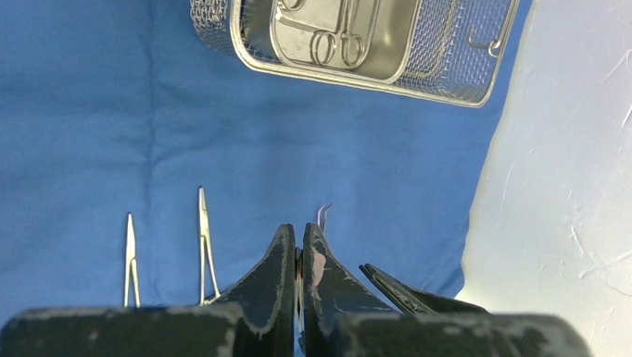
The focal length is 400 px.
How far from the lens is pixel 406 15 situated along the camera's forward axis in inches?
14.32

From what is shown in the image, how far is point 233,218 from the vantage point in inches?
13.87

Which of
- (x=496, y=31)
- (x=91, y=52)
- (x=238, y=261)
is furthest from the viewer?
(x=496, y=31)

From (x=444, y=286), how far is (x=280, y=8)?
0.598 metres

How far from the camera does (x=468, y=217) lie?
0.713 meters

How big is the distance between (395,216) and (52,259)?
0.395 metres

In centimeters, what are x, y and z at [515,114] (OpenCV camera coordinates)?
(33.0, -10.6, 67.0)

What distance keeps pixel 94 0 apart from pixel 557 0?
63.9 centimetres

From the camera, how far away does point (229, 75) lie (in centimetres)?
30.4

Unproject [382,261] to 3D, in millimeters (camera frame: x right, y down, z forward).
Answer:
(90, 114, 551)

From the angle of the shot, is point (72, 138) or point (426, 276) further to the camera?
point (426, 276)

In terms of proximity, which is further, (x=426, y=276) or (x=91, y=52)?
(x=426, y=276)

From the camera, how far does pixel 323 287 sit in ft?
0.285

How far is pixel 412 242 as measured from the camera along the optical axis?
59.6 centimetres

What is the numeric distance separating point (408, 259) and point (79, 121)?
0.483 m

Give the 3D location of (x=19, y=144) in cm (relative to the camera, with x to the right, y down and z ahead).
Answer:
(-17.2, -2.0, 22.6)

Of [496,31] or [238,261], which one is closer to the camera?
[238,261]

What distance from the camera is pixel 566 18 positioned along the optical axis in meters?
0.601

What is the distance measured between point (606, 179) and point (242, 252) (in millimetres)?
546

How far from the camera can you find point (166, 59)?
0.269 m

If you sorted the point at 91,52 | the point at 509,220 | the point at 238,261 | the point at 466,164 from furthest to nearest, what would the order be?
the point at 509,220 → the point at 466,164 → the point at 238,261 → the point at 91,52

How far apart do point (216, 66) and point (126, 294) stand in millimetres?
188

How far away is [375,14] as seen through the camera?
37.9cm
